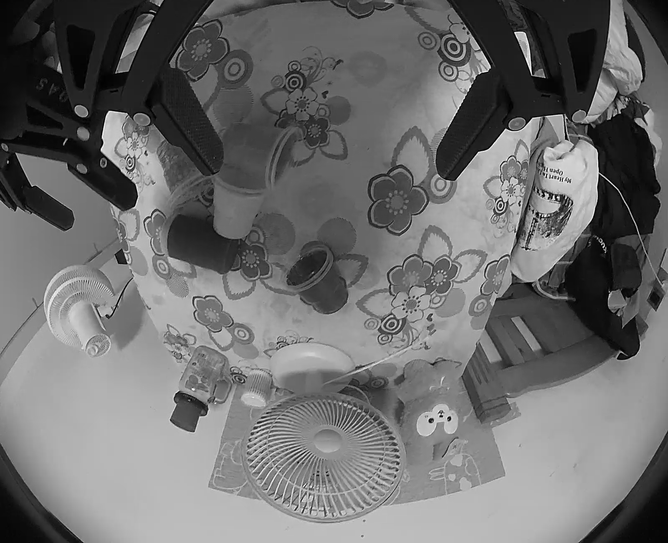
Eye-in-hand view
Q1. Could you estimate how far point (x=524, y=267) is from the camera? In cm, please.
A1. 53.8 centimetres

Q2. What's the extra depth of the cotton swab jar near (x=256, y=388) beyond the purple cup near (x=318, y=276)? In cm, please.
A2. 14.8 centimetres

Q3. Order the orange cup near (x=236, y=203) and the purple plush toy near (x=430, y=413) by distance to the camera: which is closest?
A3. the orange cup

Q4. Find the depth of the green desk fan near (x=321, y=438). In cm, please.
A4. 25.5 centimetres

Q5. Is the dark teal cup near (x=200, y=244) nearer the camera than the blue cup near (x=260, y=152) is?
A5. no

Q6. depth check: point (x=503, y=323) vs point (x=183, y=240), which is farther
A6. point (x=503, y=323)

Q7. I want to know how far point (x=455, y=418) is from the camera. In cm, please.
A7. 37.9 centimetres

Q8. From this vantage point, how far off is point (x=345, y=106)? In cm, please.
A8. 27.9 centimetres

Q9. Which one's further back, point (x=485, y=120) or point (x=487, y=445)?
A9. point (x=487, y=445)

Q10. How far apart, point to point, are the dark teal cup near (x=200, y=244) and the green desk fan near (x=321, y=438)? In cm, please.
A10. 29.5 centimetres

